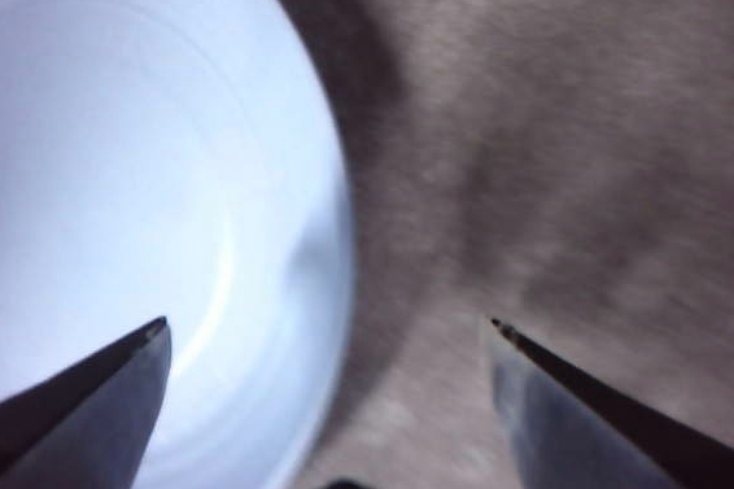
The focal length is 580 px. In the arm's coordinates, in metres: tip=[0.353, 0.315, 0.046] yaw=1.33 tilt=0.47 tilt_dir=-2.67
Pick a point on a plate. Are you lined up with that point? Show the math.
Plate: at (129, 162)
Going straight down, the gripper lands at: (341, 329)
Gap right in the picture ~ -0.072 m
Gap up in the picture ~ 0.041 m
Picture right, in the arm's axes = (cos(yaw), sin(yaw)) = (cos(1.33), sin(1.33)) = (0.238, 0.971)
Picture up, in the arm's axes = (-sin(yaw), cos(yaw)) = (-0.971, 0.238)
Move = gap right * picture right + gap up * picture up = -0.072 * (0.238, 0.971) + 0.041 * (-0.971, 0.238) = (-0.057, -0.060) m
New position = tip + move = (0.353, 0.315) + (-0.057, -0.060) = (0.296, 0.255) m
Length of the move = sqrt((-0.057)**2 + (-0.060)**2) = 0.083 m
Lined up (within 0.02 m)? 0.083 >= 0.02, so no
